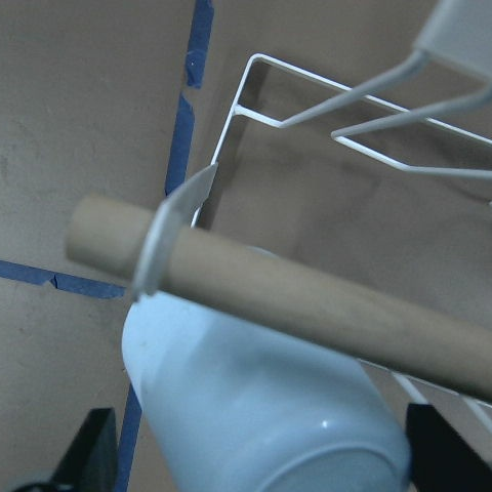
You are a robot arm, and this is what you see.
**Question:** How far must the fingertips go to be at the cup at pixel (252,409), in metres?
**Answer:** About 0.048 m.

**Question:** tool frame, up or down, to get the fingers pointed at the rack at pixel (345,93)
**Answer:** It's up in the gripper's frame.

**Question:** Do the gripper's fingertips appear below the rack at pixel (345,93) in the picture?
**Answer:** Yes.

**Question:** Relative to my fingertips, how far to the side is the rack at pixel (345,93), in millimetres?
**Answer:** That's 49 mm right.

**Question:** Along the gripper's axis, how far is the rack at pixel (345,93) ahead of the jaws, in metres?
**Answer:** That'd be 0.090 m.

